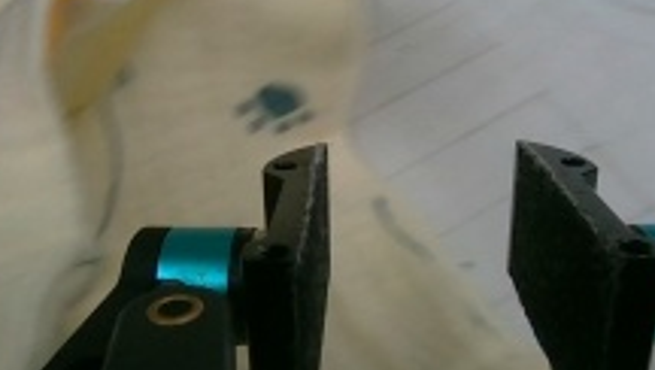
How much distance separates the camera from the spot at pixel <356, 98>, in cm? About 17.0 centimetres from the camera.
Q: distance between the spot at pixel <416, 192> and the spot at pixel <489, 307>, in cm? About 3.2 centimetres, straight-line.
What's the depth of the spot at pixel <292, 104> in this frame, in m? 0.169 metres or so.
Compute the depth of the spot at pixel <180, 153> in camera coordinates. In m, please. Roughly 0.161 metres.
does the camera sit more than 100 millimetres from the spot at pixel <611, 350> no
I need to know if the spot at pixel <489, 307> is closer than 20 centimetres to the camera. yes
